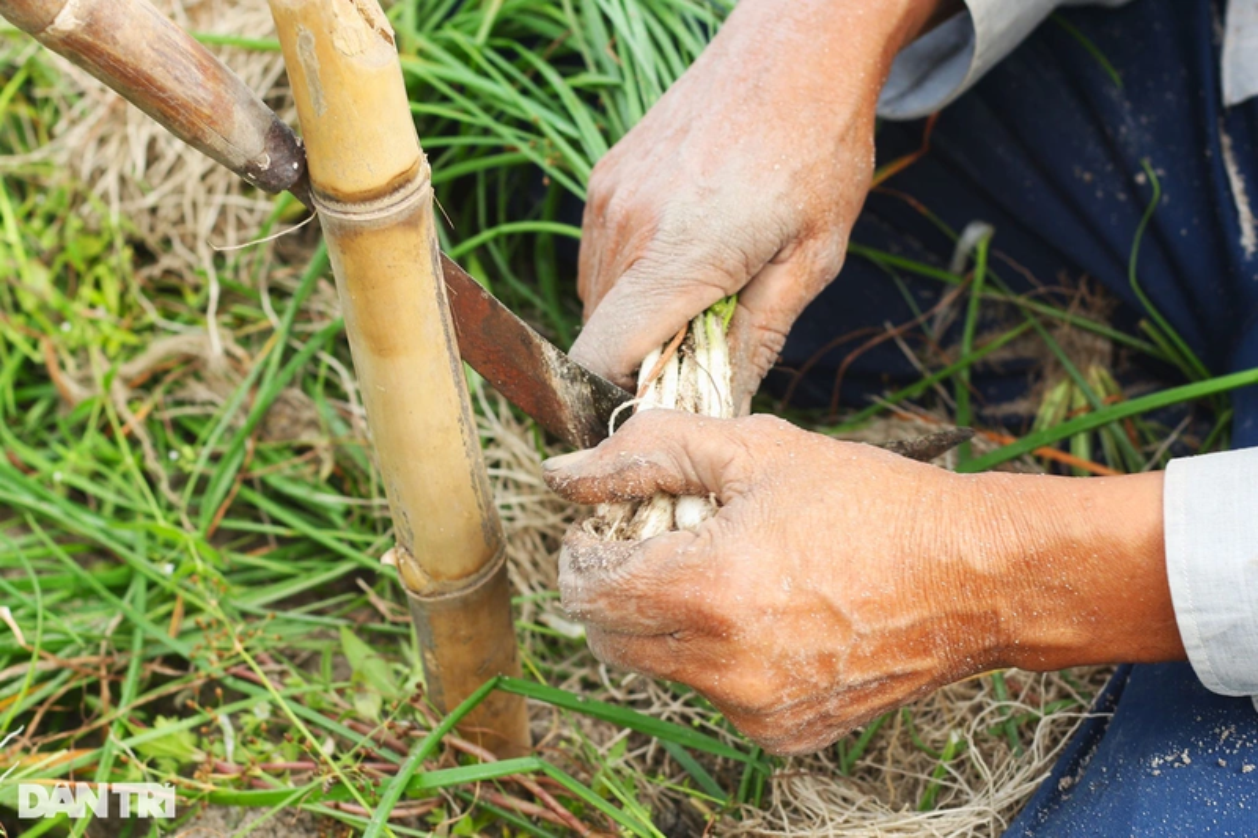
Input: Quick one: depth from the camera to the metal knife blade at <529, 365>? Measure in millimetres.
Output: approx. 410 mm
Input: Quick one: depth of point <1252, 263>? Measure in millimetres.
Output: approx. 496 mm
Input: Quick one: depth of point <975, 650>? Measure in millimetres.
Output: approx. 396 mm
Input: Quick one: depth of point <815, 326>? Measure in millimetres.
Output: approx. 604 mm
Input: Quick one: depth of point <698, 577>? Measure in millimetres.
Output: approx. 370 mm
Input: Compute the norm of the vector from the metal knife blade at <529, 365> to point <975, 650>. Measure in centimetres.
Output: approx. 14.1 cm
